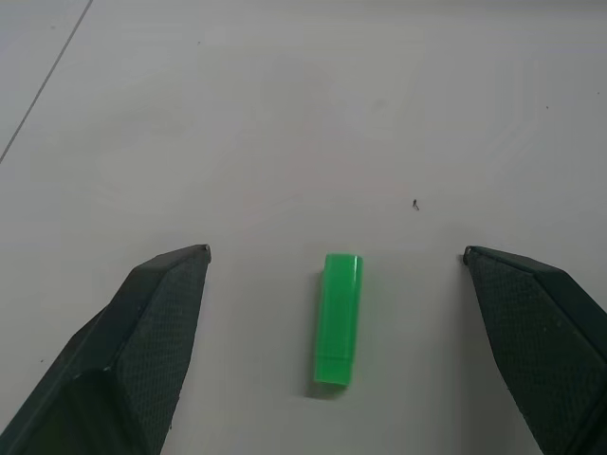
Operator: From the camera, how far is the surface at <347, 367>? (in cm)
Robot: Estimated at 8.7 centimeters.
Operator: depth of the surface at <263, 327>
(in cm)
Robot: Roughly 10.0 centimeters from the viewpoint.
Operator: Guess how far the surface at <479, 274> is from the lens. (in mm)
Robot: Looks like 91 millimeters.
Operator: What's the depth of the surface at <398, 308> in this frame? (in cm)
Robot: Somewhere near 9.8 centimeters.
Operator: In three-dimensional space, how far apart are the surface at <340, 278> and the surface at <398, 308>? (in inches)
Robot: ~0.7 inches
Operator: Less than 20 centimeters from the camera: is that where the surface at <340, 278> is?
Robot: yes
